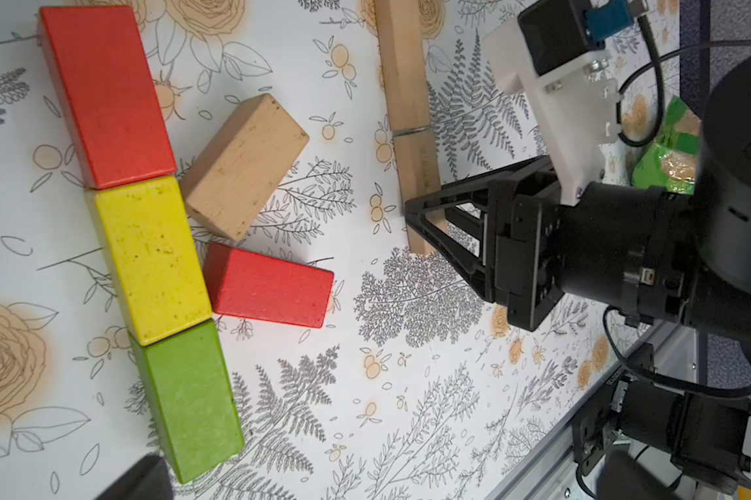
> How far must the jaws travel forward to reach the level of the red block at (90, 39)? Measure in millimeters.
Around 104 millimeters.
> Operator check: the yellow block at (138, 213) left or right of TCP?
Left.
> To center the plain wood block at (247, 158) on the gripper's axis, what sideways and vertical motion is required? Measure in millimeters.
Left 57 millimeters, then up 25 millimeters.
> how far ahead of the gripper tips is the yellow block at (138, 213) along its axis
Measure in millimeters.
Around 90 millimeters.
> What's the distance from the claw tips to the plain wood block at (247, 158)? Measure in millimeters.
Around 139 millimeters.
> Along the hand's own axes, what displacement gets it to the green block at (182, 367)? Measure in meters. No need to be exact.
Left 0.08 meters, then down 0.04 meters, then forward 0.08 meters.
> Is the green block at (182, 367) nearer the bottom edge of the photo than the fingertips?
No.
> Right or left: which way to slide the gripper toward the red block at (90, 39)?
Left.
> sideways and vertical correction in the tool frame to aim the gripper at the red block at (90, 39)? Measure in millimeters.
Left 101 millimeters, then up 73 millimeters.
